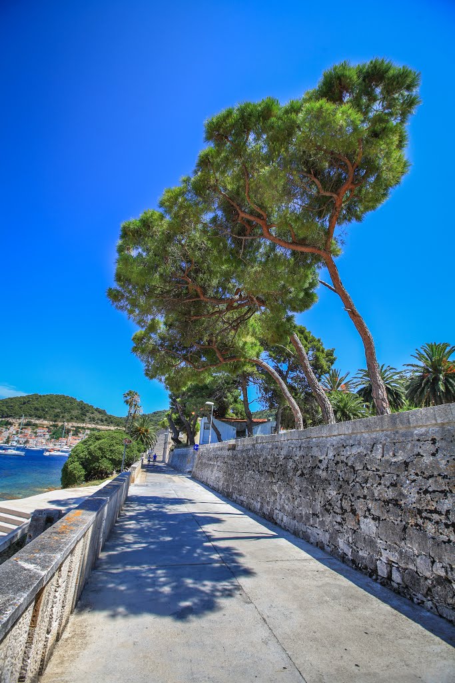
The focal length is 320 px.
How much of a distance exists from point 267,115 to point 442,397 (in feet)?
72.1

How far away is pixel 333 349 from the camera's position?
26703 mm

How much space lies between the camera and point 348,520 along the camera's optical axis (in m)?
4.32

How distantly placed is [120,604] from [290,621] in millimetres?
1553

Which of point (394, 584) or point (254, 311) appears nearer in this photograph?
point (394, 584)

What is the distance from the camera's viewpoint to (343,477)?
15.0 feet

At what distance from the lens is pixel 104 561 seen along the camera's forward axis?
13.3 feet

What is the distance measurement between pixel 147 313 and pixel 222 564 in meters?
5.59

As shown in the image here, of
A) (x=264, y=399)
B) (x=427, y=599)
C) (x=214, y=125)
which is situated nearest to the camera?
(x=427, y=599)

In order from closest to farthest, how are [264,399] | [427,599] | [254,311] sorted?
[427,599] → [254,311] → [264,399]

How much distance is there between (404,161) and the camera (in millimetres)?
5352

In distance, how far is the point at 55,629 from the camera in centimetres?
218

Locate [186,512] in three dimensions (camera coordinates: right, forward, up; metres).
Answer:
(-0.97, 7.68, -4.07)

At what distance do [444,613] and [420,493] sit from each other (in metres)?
0.98

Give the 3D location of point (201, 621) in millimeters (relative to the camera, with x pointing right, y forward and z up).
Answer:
(-220, 2730, -2374)

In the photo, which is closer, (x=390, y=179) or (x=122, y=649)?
(x=122, y=649)

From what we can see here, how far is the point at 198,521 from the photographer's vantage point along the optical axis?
21.8 ft

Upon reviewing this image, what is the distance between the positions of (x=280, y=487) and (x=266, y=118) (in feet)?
23.0

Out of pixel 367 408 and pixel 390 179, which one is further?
pixel 367 408

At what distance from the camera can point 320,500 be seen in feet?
16.6

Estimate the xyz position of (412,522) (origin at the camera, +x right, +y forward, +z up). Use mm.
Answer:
(1901, 3320, -1864)

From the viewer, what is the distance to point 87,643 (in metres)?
2.37

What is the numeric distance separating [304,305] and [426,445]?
15.8ft
